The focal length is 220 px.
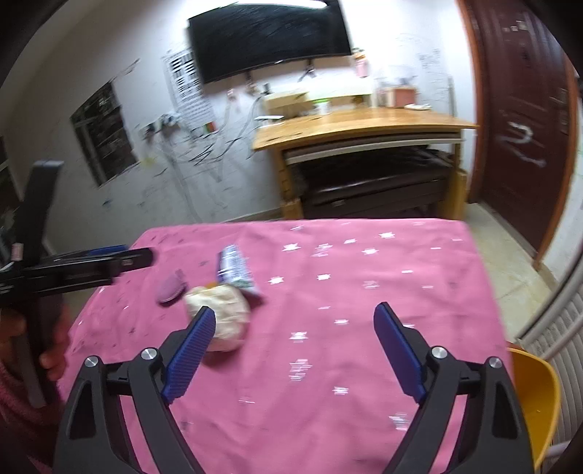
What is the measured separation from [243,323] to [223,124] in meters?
1.46

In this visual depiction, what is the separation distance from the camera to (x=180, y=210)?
1627mm

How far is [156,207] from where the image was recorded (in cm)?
158.4

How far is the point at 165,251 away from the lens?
0.33 metres

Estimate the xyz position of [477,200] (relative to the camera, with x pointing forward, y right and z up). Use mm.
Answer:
(1385, 1575, 410)

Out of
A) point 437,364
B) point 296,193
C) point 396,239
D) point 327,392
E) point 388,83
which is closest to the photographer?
point 437,364

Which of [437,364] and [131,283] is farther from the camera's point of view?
[131,283]

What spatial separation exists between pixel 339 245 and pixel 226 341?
15.7 cm

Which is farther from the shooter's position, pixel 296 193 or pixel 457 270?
pixel 296 193

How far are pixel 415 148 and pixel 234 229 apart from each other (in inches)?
54.25

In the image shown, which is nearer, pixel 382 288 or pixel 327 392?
pixel 327 392

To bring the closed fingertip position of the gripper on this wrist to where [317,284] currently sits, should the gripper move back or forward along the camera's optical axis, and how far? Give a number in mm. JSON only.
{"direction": "forward", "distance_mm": 86}

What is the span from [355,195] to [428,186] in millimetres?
443

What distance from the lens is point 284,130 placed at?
36.88 inches

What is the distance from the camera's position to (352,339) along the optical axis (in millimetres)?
163

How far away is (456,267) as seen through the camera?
184 millimetres

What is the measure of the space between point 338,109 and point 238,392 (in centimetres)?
156.2

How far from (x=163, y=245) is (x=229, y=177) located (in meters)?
1.29

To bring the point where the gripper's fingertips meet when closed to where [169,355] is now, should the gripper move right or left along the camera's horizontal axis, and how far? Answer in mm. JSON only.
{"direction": "left", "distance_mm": 49}

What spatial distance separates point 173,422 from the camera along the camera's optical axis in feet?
0.14

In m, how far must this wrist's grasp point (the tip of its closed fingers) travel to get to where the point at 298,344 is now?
0.06

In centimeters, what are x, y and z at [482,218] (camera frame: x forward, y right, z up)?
(124.4, 145.1, 22.9)

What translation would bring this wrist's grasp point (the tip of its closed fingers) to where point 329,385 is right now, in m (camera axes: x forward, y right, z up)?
(0.009, 0.025, -0.062)

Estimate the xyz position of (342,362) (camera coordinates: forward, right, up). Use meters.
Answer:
(0.150, 0.038, -0.086)

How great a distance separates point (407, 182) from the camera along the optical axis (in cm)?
97.4

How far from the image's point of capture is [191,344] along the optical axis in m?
0.08

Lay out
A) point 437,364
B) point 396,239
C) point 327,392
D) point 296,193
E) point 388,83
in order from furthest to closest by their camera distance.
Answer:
point 388,83 → point 296,193 → point 396,239 → point 327,392 → point 437,364
